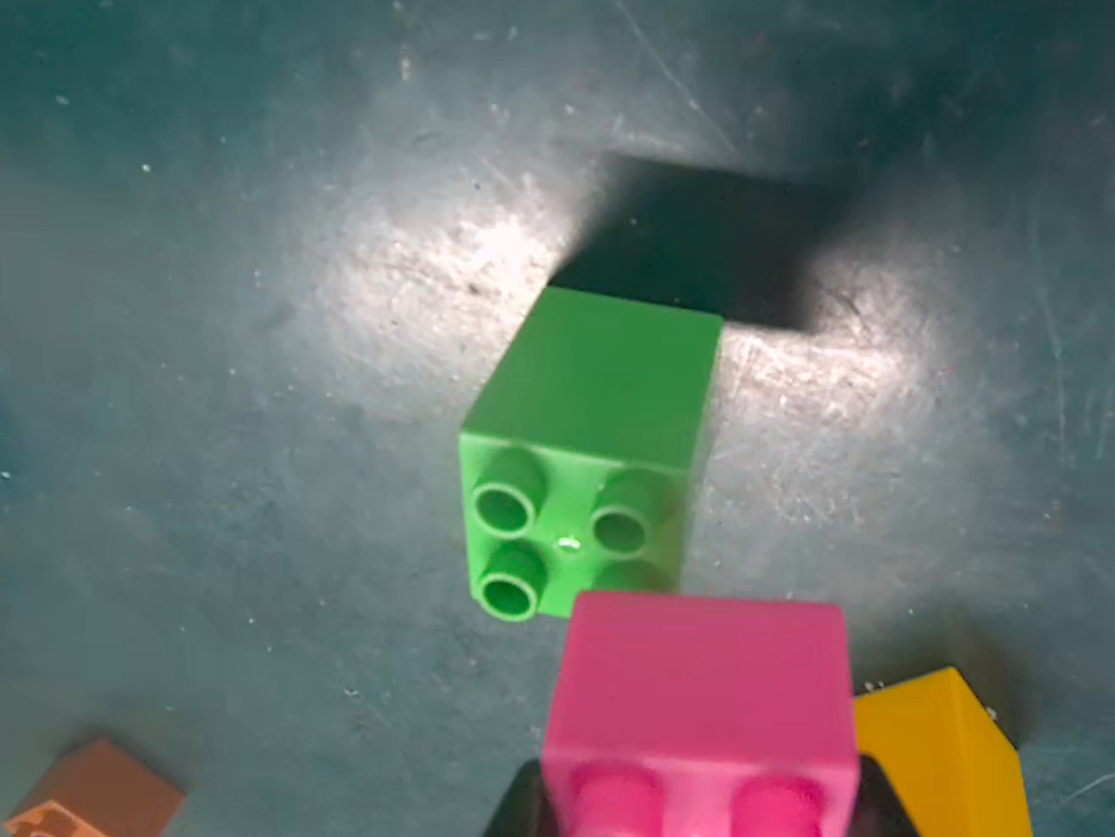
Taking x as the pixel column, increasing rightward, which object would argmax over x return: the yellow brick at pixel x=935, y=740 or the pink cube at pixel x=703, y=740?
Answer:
The yellow brick.
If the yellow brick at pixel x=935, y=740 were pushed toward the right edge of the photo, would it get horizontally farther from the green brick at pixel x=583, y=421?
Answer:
Yes.
